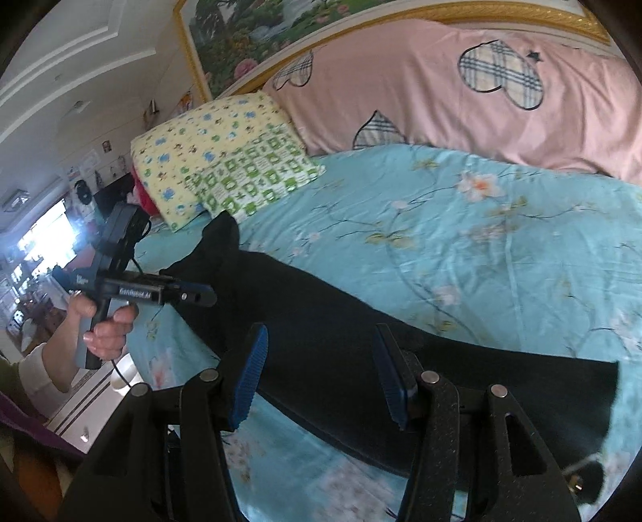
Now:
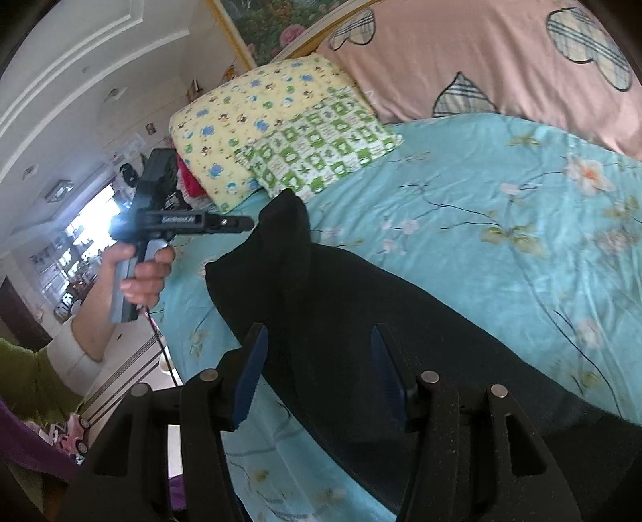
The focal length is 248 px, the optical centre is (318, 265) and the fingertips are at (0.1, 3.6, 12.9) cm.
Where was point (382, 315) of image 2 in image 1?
[294, 299]
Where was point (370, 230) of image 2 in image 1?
[285, 241]
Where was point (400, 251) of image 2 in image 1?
[304, 254]
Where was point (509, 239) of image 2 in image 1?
[388, 240]
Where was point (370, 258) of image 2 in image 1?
[282, 260]
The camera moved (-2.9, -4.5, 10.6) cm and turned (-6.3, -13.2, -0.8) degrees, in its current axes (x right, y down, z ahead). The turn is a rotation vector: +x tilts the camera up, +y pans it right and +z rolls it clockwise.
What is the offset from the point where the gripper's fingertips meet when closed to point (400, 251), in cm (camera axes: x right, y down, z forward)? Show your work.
Same point in image 1: (304, 254)
Lens distortion: too large to triangulate
Estimated depth: about 28.4 cm
Right of the camera: about 9.8 cm
Down from the camera: about -1.6 cm
From the fingertips = (right, down, depth) - fingertips = (9.8, -1.6, 28.4) - (0.1, 3.6, 12.9) = (9.7, -5.2, 15.5) cm
Between the fingers? no
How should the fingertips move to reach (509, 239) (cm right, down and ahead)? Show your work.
Same point in image 1: (388, 240)
Lens distortion: too large to triangulate
Estimated depth: about 21.2 cm
Right of the camera: about 21.1 cm
Down from the camera: about -2.8 cm
From the fingertips = (right, down, depth) - fingertips = (21.1, -2.8, 21.2) - (0.1, 3.6, 12.9) = (21.0, -6.4, 8.3) cm
Between the fingers? no
